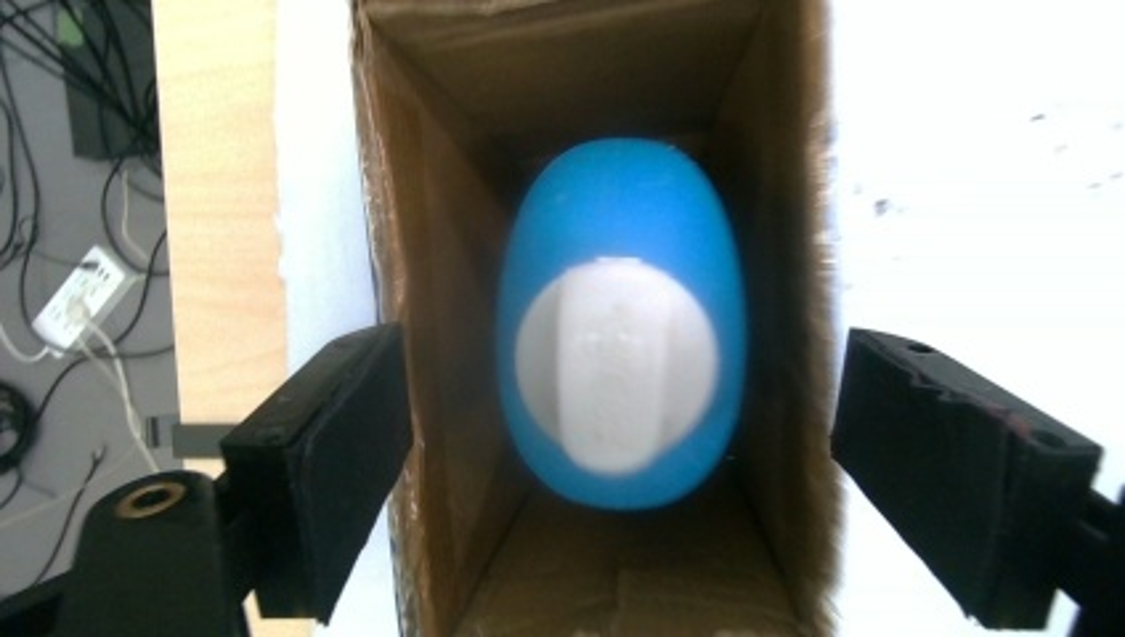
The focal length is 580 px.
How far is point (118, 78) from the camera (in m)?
1.032
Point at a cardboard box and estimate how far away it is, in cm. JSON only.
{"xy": [497, 80], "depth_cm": 16.8}
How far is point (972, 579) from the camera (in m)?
0.068
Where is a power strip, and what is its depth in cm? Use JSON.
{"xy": [96, 285], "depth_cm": 108.0}
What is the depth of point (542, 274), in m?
0.115
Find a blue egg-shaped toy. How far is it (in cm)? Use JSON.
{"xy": [579, 370], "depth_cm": 10.8}
